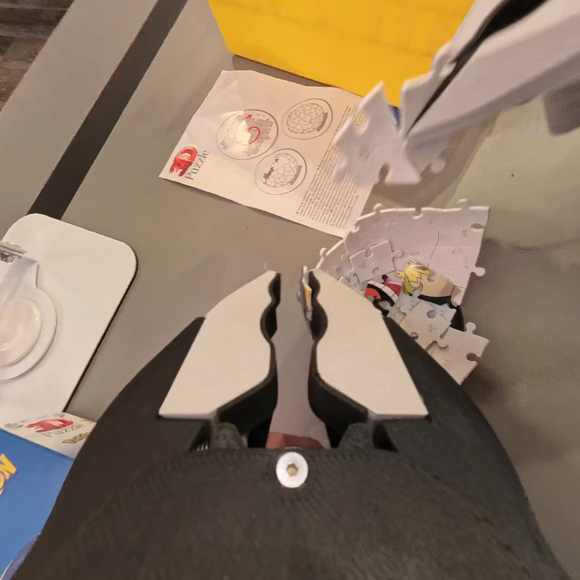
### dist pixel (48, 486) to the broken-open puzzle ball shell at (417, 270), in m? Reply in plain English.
Straight-line distance, pixel (48, 486) to the broken-open puzzle ball shell at (417, 270): 0.27 metres.

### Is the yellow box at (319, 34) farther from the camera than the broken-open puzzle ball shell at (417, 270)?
Yep

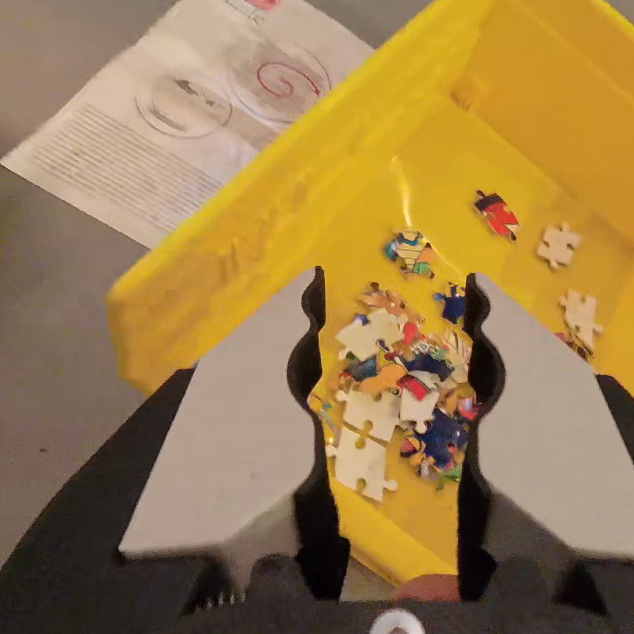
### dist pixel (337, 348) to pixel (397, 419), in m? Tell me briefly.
Straight-line distance, pixel (337, 348) to pixel (397, 419): 0.05 metres.

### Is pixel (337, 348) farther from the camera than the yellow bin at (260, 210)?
Yep

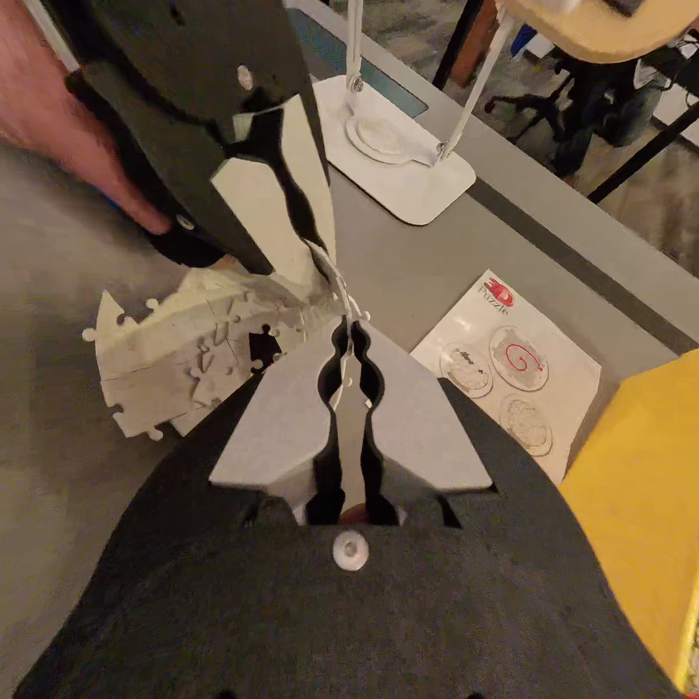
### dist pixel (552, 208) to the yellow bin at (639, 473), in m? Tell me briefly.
Straight-line distance, pixel (552, 208) to the yellow bin at (639, 473): 0.39 metres.

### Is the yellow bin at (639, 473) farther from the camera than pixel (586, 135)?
Nope

